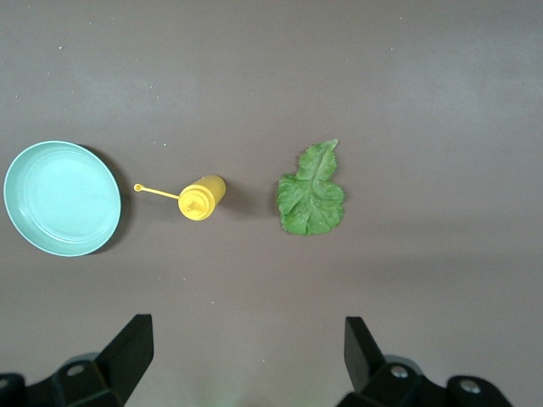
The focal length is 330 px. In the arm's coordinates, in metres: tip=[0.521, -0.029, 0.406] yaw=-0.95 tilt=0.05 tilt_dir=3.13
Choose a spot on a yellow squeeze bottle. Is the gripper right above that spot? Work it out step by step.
Yellow squeeze bottle: at (198, 199)
Where the gripper would land: (272, 202)
Gap right in the image ≈ -0.088 m
Gap up in the image ≈ 0.027 m
Image right, in the arm's axes = (cos(yaw), sin(yaw)) = (cos(-0.95), sin(-0.95)) = (0.582, -0.813)
Image up, in the arm's axes = (-sin(yaw), cos(yaw)) = (0.813, 0.582)
Move = gap right * image right + gap up * image up = -0.088 * (0.582, -0.813) + 0.027 * (0.813, 0.582) = (-0.029, 0.087) m
Target = tip + move = (0.521, -0.029) + (-0.029, 0.087) = (0.492, 0.058) m
Distance to move = sqrt((-0.029)^2 + 0.087^2) = 0.092 m
Lined up (within 0.02 m)? 0.092 >= 0.02, so no
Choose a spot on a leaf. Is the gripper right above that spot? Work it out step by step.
Leaf: at (310, 201)
Where the gripper would land: (272, 202)
Gap right in the image ≈ 0.064 m
Gap up in the image ≈ 0.002 m
Image right, in the arm's axes = (cos(yaw), sin(yaw)) = (cos(-0.95), sin(-0.95)) = (0.582, -0.813)
Image up, in the arm's axes = (-sin(yaw), cos(yaw)) = (0.813, 0.582)
Move = gap right * image right + gap up * image up = 0.064 * (0.582, -0.813) + 0.002 * (0.813, 0.582) = (0.039, -0.051) m
Target = tip + move = (0.521, -0.029) + (0.039, -0.051) = (0.560, -0.080) m
Distance to move = sqrt(0.039^2 + (-0.051)^2) = 0.064 m
Lined up (within 0.02 m)? 0.064 >= 0.02, so no
